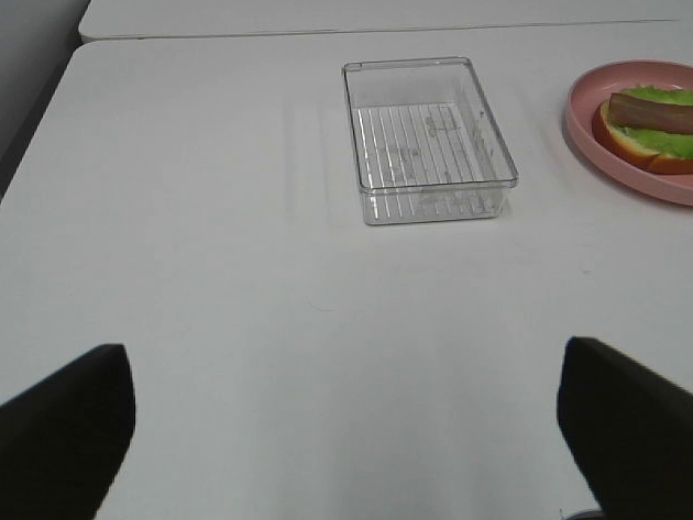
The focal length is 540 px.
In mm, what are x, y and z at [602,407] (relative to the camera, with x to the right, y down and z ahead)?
(49, 28, 106)

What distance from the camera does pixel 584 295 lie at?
0.432 metres

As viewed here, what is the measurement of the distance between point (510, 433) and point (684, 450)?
29.7 cm

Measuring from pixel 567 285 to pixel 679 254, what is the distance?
0.347 ft

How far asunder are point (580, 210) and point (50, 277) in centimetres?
45.5

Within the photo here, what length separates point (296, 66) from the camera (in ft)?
2.089

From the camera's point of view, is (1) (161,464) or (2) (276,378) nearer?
(1) (161,464)

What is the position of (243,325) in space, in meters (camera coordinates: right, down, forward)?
(-0.078, 0.050, 0.413)

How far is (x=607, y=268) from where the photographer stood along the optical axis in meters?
0.449

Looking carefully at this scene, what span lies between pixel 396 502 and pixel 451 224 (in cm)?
23.7

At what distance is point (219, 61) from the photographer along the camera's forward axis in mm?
643

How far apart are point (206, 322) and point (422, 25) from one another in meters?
0.493

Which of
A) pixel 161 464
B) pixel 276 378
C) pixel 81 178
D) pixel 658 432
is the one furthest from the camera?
pixel 81 178

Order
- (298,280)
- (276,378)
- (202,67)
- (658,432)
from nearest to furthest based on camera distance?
1. (658,432)
2. (276,378)
3. (298,280)
4. (202,67)

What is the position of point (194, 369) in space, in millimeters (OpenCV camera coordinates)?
(-108, 78, 391)

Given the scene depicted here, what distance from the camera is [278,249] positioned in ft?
1.513

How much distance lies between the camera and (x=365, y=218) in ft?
1.583

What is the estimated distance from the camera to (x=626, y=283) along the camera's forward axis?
43.9 centimetres

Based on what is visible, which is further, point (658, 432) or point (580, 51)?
point (580, 51)

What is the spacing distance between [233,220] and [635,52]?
528mm

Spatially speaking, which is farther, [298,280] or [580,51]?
[580,51]

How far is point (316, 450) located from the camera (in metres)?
0.354

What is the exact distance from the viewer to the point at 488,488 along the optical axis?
34.0 centimetres
